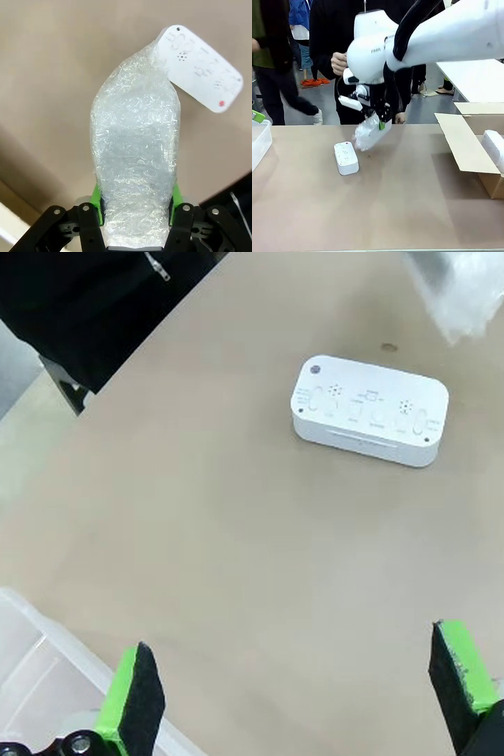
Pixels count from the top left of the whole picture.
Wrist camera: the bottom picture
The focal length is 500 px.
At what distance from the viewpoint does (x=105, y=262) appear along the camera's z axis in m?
0.55

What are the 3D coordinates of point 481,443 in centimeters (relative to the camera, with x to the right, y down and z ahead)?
(21.7, -5.7, 44.0)

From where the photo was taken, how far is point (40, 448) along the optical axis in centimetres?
157.6

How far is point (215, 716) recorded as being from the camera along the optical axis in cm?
40.9

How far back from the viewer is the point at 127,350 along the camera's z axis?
71.5cm

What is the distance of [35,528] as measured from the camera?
49.9 centimetres

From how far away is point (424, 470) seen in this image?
44.3 centimetres

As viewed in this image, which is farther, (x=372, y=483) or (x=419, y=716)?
(x=372, y=483)

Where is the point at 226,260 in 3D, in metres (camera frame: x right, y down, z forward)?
(-0.033, -0.300, 0.569)

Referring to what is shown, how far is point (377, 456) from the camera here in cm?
44.6

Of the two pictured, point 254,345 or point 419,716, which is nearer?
point 419,716

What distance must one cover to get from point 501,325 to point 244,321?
0.29 m

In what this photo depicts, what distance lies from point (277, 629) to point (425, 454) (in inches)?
7.85

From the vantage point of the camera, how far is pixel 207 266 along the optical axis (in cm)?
71.8

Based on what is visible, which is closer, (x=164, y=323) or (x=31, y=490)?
(x=31, y=490)

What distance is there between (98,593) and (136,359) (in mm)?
262

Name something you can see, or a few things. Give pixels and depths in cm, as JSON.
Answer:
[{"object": "bare clock", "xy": [368, 410], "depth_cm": 42.1}]

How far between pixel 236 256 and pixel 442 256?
0.34 m
